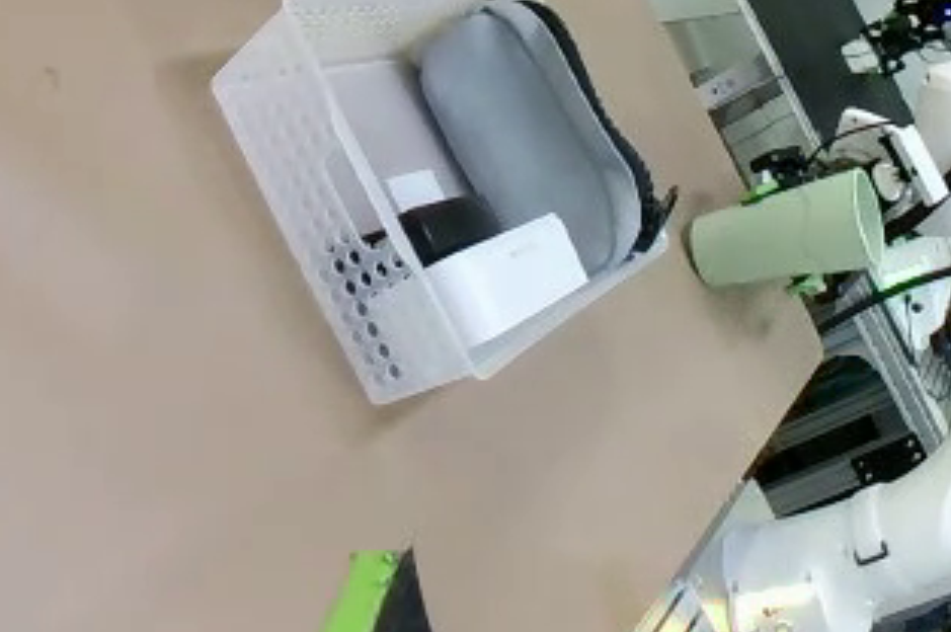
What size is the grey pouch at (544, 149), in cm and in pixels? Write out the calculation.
Physical size ≈ 18.2 cm
Edge pixels: (464, 20), (615, 263)
Size in the image = √((615 − 464)² + (263 − 20)²) = 286 px
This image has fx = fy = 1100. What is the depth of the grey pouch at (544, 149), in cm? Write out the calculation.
Distance = focal length × physical size ÷ size in the image = 1100 × 18.2 ÷ 286 = 70.0 cm
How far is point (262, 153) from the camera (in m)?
0.54
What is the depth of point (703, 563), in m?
1.02
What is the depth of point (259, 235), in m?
0.54
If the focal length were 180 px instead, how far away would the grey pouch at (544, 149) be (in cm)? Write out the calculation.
Distance = focal length × physical size ÷ size in the image = 180 × 18.2 ÷ 286 = 11.5 cm
